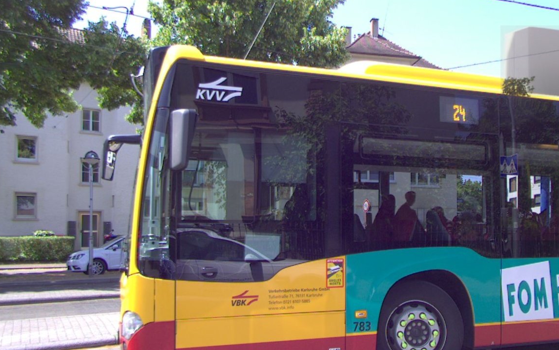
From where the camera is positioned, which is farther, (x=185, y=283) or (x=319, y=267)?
(x=319, y=267)

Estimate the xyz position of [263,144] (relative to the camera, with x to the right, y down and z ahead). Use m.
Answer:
(-0.14, -0.25, 4.21)

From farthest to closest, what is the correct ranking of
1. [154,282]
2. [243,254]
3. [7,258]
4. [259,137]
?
[7,258] > [259,137] > [243,254] > [154,282]

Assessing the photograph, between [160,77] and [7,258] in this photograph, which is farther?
[7,258]

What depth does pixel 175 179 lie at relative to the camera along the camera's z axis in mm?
3949

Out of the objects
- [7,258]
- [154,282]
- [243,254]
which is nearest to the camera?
[154,282]

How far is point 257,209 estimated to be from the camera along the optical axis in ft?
14.4

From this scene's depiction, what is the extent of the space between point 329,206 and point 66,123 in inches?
1068

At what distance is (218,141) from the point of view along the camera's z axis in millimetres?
4056

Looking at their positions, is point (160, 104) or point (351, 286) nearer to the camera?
point (160, 104)

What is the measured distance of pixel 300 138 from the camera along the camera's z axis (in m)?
4.37

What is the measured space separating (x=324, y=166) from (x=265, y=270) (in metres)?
1.01

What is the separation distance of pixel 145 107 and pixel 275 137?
43.3 inches

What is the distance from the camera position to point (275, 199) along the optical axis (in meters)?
5.09

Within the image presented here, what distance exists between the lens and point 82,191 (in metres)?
28.2

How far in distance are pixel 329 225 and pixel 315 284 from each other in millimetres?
518

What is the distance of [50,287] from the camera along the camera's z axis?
489 inches

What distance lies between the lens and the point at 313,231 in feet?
13.4

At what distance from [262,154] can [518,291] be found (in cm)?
294

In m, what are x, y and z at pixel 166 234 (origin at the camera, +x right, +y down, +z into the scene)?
(-0.89, 0.45, 3.79)

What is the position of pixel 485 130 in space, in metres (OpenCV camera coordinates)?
(2.09, -0.43, 4.84)

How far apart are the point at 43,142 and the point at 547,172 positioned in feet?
84.5

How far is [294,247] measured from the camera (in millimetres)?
4082
